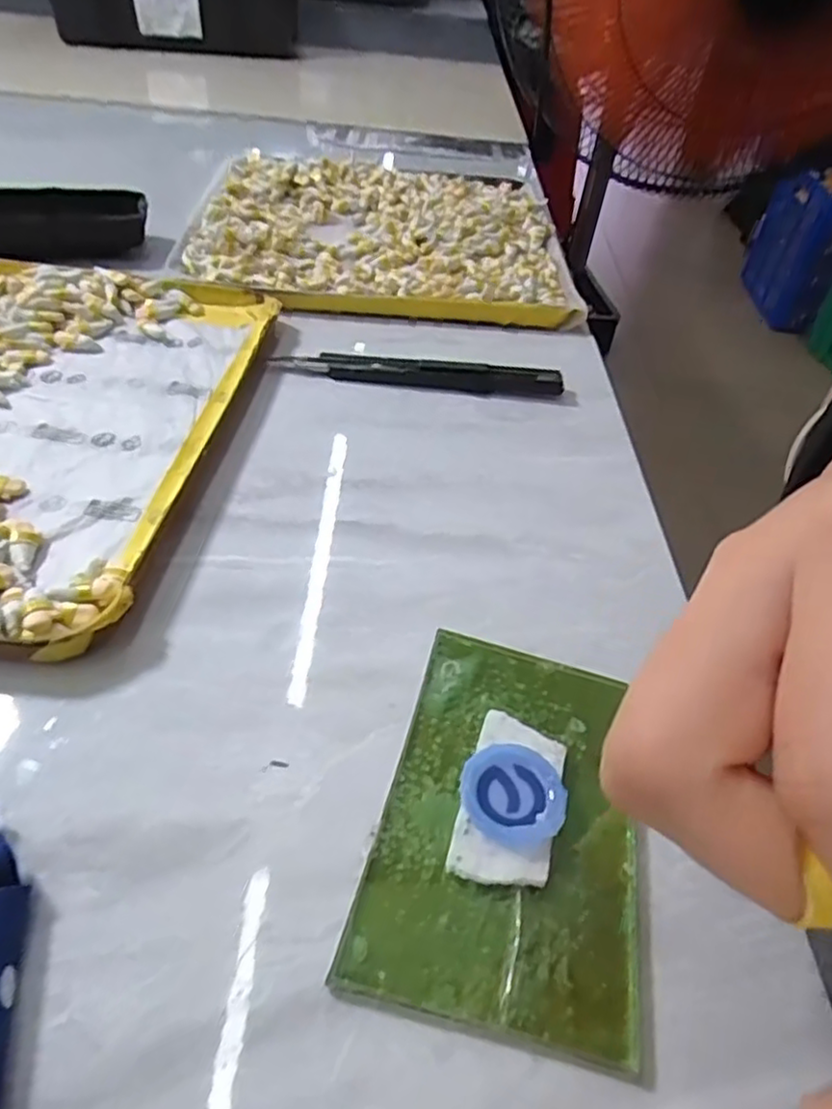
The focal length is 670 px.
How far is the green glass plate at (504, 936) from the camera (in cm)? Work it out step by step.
Edges: (587, 671), (481, 1035)
Physical size across the view ~ 10.3 cm
Size in pixels = sqrt((587 - 481)**2 + (1035 - 671)**2) = 379 px
Depth = focal length * physical size / size in pixels = 670 * 10.3 / 379 = 18.2 cm
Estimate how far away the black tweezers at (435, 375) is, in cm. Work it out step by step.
Edges: (270, 362), (563, 386)
Physical size across the view ~ 14.7 cm
Size in pixels = sqrt((563 - 270)**2 + (386 - 362)**2) = 294 px
Depth = focal length * physical size / size in pixels = 670 * 14.7 / 294 = 33.5 cm
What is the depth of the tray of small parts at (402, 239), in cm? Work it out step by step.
Edges: (170, 254), (574, 286)
Physical size across the view ~ 28.6 cm
Size in pixels = sqrt((574 - 170)**2 + (286 - 254)**2) = 405 px
Depth = focal length * physical size / size in pixels = 670 * 28.6 / 405 = 47.3 cm
